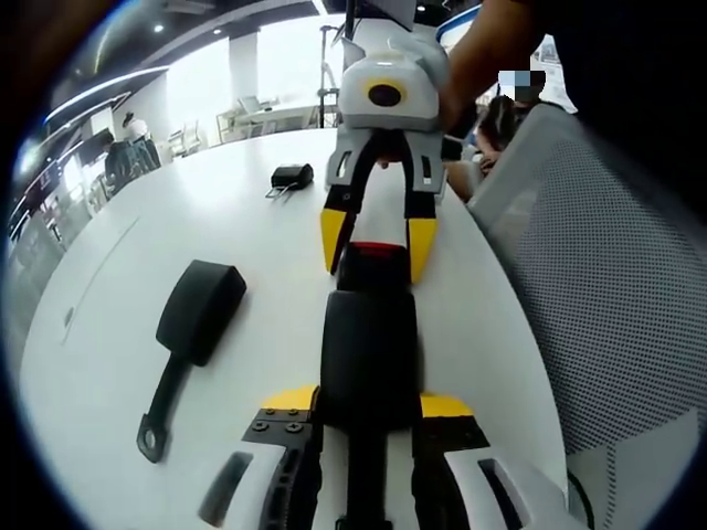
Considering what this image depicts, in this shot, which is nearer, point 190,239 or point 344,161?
point 344,161

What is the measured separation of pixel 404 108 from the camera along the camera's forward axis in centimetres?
13.5

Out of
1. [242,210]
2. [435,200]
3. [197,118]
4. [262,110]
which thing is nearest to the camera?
[435,200]

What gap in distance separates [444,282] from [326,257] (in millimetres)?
96

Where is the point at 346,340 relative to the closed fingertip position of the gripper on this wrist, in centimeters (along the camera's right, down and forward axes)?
(-1.3, -2.9, 0.0)

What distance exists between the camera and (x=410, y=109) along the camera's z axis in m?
0.135

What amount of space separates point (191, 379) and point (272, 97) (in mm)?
4264

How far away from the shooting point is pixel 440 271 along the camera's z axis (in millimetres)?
191

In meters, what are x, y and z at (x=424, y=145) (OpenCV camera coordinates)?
(0.050, -0.114, 0.166)

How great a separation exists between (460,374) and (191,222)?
34.3cm

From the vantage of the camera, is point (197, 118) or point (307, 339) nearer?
point (307, 339)

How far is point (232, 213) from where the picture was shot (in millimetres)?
252

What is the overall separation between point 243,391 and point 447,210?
0.272 metres

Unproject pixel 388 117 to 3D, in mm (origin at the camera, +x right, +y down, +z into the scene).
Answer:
(18, -128, 149)

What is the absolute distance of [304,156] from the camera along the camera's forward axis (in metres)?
0.390

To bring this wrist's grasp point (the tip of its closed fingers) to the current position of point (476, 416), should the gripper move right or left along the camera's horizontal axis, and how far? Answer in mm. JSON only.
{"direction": "right", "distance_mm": 63}

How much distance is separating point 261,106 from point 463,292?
272.1cm

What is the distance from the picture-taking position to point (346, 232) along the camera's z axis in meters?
0.180

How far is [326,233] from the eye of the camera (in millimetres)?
175

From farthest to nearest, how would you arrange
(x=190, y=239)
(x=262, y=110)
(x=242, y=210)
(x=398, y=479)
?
(x=262, y=110) → (x=242, y=210) → (x=190, y=239) → (x=398, y=479)

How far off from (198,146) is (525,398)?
4389 mm

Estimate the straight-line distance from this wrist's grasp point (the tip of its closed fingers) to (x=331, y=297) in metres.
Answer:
0.057

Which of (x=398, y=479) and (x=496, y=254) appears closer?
(x=398, y=479)

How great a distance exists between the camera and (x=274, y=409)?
0.272 feet

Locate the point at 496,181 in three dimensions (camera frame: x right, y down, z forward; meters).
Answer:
(0.159, -0.121, 0.231)

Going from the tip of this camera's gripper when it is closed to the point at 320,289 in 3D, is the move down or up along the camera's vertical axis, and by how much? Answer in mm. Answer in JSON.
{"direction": "up", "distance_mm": 53}

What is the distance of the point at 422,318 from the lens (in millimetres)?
159
